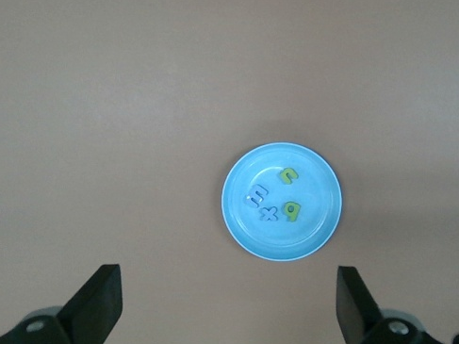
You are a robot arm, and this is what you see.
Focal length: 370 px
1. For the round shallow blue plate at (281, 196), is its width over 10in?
no
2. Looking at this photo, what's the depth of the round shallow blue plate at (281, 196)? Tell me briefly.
From the lens, the round shallow blue plate at (281, 196) is about 62.8cm away.
